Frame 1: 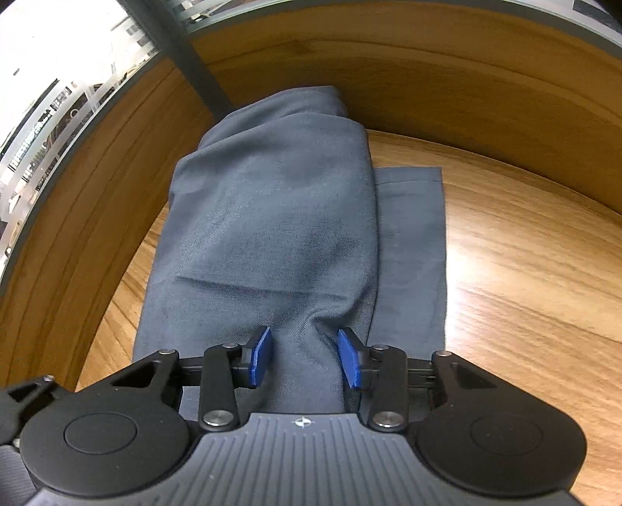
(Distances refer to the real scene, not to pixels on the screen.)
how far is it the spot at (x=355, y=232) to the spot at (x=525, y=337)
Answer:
Somewhere around 13.5 cm.
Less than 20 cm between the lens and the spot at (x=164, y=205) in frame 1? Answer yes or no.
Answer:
No.
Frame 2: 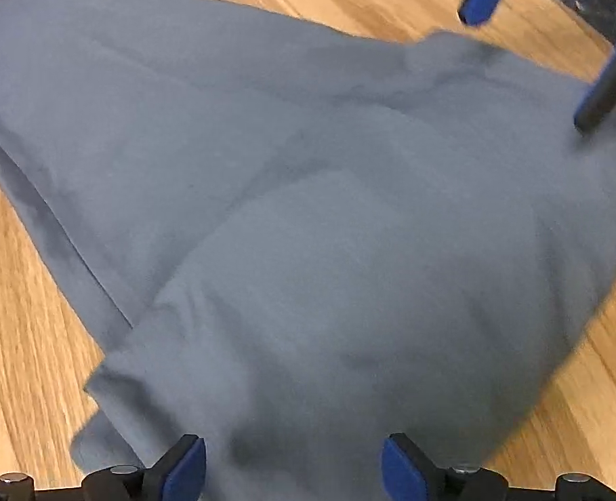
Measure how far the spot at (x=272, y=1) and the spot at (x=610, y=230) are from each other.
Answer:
~26.9 cm
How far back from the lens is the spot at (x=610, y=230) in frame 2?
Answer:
About 20.2 cm from the camera.
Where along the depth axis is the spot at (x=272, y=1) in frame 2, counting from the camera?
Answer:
33.4 cm, roughly.
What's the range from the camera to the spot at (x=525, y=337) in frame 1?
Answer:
Estimated at 13.5 cm.
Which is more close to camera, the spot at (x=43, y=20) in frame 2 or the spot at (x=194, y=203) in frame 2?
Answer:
The spot at (x=194, y=203) in frame 2 is in front.
